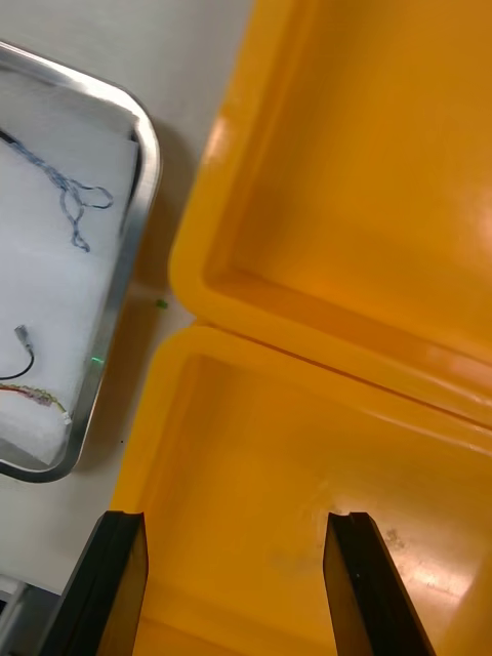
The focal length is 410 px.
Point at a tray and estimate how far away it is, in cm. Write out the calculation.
Pixel: (137, 206)
Opposite edges: (80, 72), (80, 455)
Apparent size = 455 - 72 = 383 px
Actual size ~ 22.9 cm
Depth = focal length * actual size / apparent size = 410 * 22.9 / 383 = 24.5 cm
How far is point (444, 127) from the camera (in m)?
0.22
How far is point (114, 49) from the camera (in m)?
0.23
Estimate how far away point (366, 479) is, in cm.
28.6
